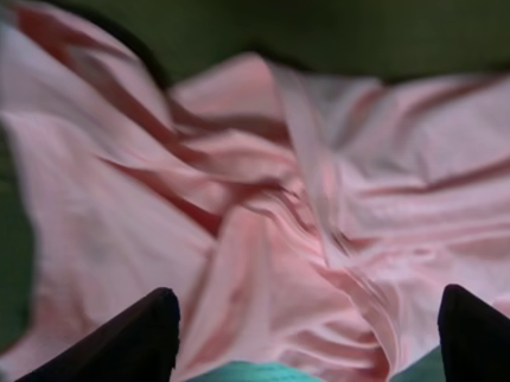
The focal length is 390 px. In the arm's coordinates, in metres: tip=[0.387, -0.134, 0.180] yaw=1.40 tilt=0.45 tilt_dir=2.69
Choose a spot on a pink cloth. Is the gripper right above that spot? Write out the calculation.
Pink cloth: pixel (288, 192)
Going straight down, the gripper lands at: (266, 214)
Offset right in the image ≈ 0.015 m
Offset up in the image ≈ 0.014 m
Image right, in the arm's axes = (cos(yaw), sin(yaw)) = (cos(1.40), sin(1.40)) = (0.170, 0.985)
Image up, in the arm's axes = (-sin(yaw), cos(yaw)) = (-0.985, 0.170)
Move = offset right × image right + offset up × image up = 0.015 × (0.170, 0.985) + 0.014 × (-0.985, 0.170) = (-0.011, 0.017) m
Target = tip + move = (0.387, -0.134) + (-0.011, 0.017) = (0.376, -0.117) m
Length of the move = √((-0.011)² + 0.017²) = 0.02025 m
Lined up (within 0.02 m)? 0.02025 ≥ 0.02, so no
